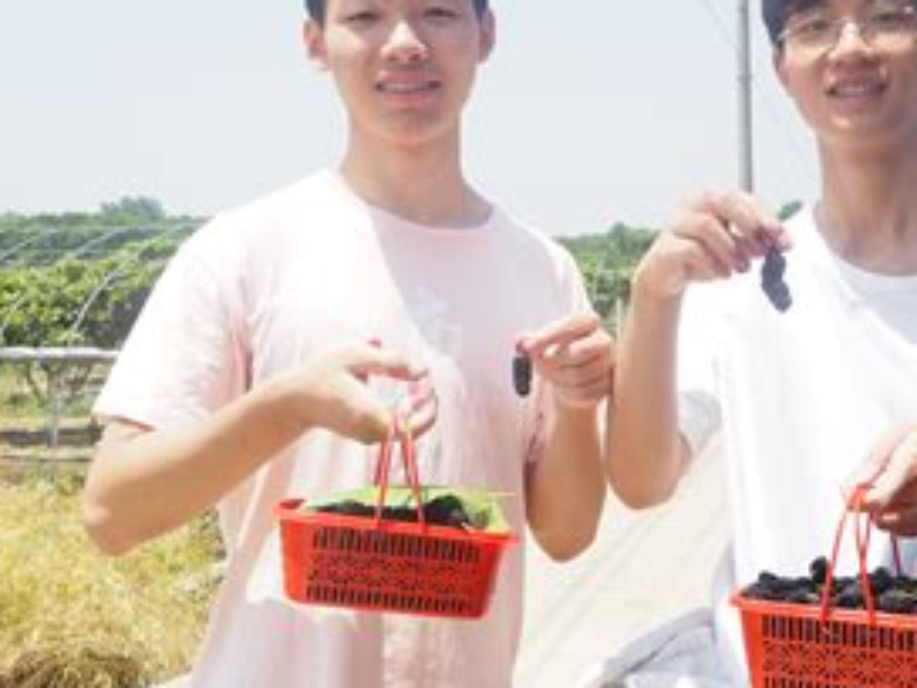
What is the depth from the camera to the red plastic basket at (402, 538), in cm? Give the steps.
Opposite edges: (279, 535), (514, 535)
Physical size across the view ≈ 27.6 cm
Size in the image = 514 - 279 = 235 px
Focal length ≈ 1480 px
Depth = focal length × physical size / size in the image = 1480 × 27.6 / 235 = 173.8 cm
